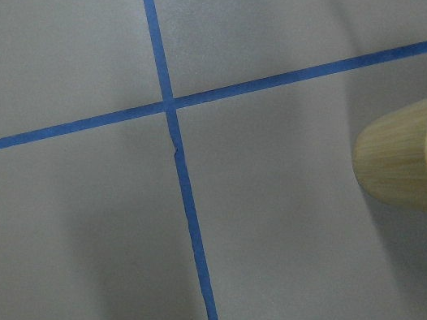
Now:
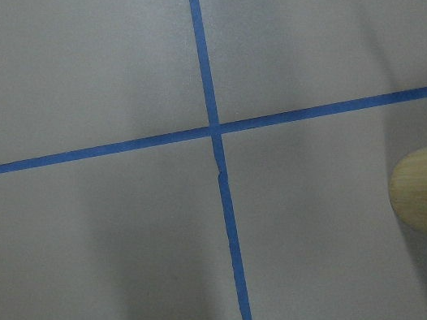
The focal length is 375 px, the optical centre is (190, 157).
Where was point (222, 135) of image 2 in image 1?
[177, 110]
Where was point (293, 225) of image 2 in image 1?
[254, 202]
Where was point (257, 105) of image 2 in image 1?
[213, 77]
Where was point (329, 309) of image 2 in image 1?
[293, 287]
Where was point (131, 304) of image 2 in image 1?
[88, 292]
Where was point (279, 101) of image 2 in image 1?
[236, 72]
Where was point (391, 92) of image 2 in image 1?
[353, 56]
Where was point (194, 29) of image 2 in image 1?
out of view
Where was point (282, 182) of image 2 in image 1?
[241, 157]
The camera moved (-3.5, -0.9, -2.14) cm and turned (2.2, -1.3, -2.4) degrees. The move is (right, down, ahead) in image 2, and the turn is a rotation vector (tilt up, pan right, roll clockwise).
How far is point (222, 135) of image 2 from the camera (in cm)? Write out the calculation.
Match in image 1: (177, 110)
Lens distortion: small
Without the rotation = (177, 110) rotated by (-2.2, 1.3, 2.4) degrees = (187, 124)
Shift in x = 187 - 222 = -35 px
Pixels from centre = 187 - 190 = -3 px
Depth = (focal length · move right - pixels from centre · move ahead) / shift = (375 · (-3.5) - (-3) · (-2.14)) / (-35) = (-1312.5 - 6.42) / (-35) = -1318.92 / (-35) = 37.7 cm
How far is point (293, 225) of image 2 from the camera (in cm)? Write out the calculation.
Match in image 1: (254, 202)
Lens distortion: small
Without the rotation = (254, 202) rotated by (-2.2, 1.3, 2.4) degrees = (261, 220)
Shift in x = 261 - 293 = -32 px
Pixels from centre = 261 - 190 = 71 px
Depth = (focal length · move right - pixels from centre · move ahead) / shift = (375 · (-3.5) - 71 · (-2.14)) / (-32) = (-1312.5 - (-151.94)) / (-32) = -1160.56 / (-32) = 36.3 cm
